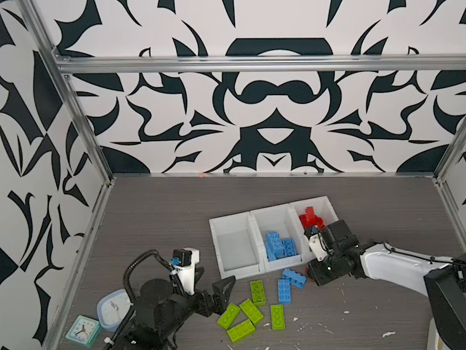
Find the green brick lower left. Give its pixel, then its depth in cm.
(240, 332), 87.3 cm
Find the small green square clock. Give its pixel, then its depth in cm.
(84, 330), 87.1 cm
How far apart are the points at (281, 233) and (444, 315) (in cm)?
59.4
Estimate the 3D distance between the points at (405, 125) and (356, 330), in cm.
67.3
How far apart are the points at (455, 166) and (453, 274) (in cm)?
81.0
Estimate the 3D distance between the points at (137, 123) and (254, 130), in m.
0.372
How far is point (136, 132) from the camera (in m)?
1.149
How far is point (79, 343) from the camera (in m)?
0.863
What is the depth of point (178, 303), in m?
0.636
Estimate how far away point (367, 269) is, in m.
0.695
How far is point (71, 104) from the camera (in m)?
1.028
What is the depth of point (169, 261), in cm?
69.2
